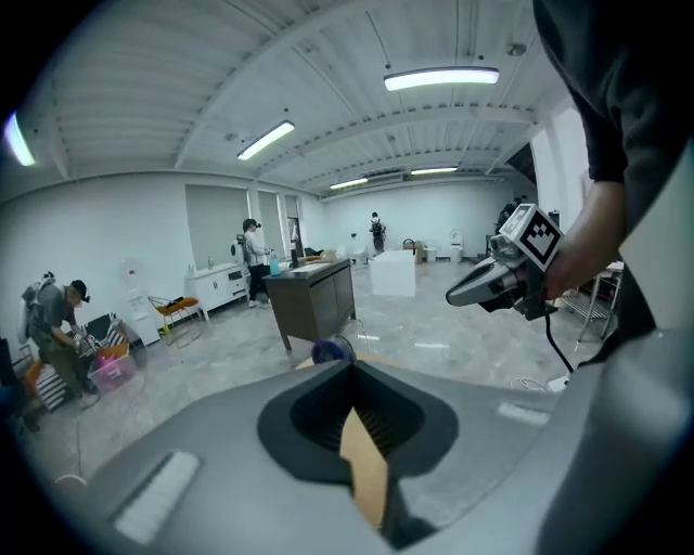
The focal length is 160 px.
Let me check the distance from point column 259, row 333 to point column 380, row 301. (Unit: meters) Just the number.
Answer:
1.67
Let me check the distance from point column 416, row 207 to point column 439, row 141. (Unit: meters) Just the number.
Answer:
2.29
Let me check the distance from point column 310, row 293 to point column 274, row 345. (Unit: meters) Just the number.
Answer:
0.87
